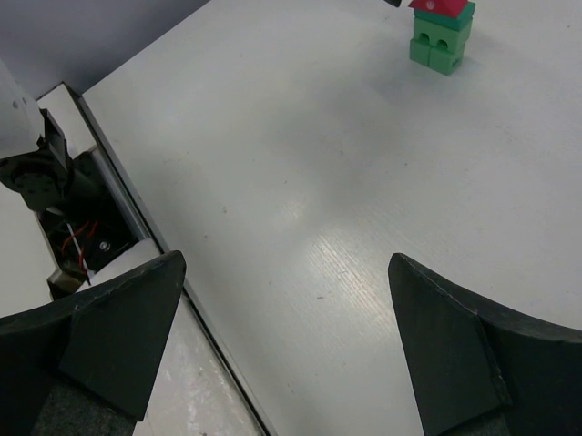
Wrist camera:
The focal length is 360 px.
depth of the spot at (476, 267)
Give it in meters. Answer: Maybe 0.340 m.
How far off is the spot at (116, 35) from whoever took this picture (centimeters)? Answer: It's roughly 64.4 cm from the lens.
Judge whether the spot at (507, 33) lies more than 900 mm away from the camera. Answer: Nope
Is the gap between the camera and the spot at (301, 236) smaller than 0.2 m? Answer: Nope
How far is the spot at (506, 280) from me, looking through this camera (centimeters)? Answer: 32.8 cm.
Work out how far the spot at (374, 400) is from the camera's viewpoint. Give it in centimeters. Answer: Somewhere near 31.8 cm.
